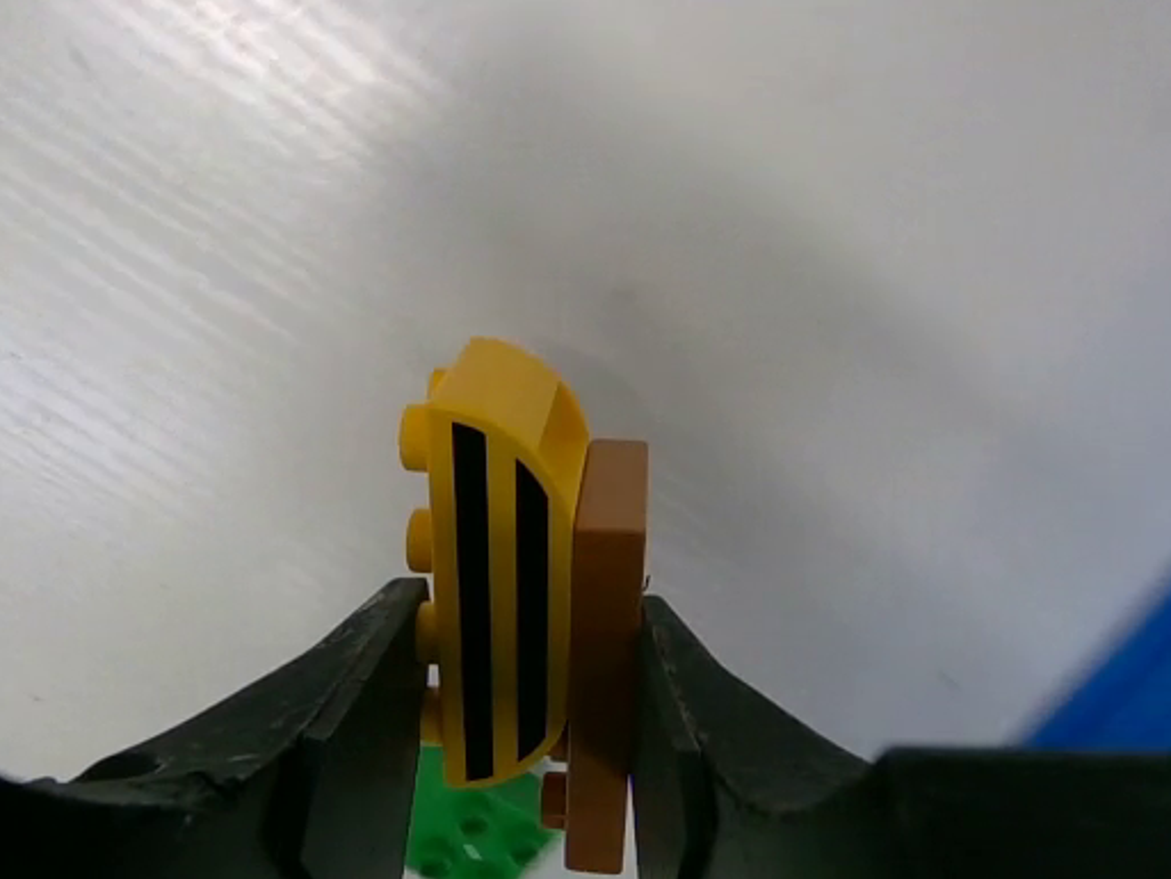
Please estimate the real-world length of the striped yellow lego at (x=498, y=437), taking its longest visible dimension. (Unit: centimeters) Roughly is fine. 7cm
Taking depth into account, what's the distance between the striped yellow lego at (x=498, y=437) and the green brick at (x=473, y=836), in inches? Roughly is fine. 5in
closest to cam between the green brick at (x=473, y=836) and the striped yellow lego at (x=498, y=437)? the striped yellow lego
